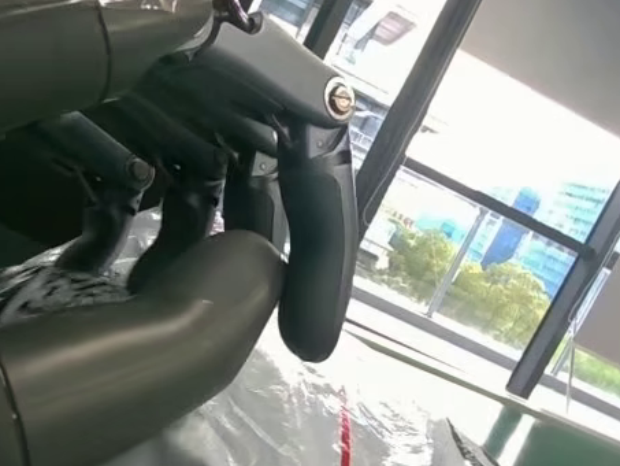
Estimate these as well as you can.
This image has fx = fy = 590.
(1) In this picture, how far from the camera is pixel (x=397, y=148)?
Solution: Pixel (x=397, y=148) lies at roughly 331.2 cm from the camera.
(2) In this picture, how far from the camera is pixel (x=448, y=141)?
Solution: Pixel (x=448, y=141) lies at roughly 333.3 cm from the camera.
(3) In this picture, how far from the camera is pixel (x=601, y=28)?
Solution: Pixel (x=601, y=28) lies at roughly 302.1 cm from the camera.
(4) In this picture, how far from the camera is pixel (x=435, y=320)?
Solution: Pixel (x=435, y=320) lies at roughly 356.2 cm from the camera.
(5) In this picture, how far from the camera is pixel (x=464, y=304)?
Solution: Pixel (x=464, y=304) lies at roughly 354.7 cm from the camera.
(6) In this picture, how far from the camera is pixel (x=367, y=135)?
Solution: Pixel (x=367, y=135) lies at roughly 337.7 cm from the camera.
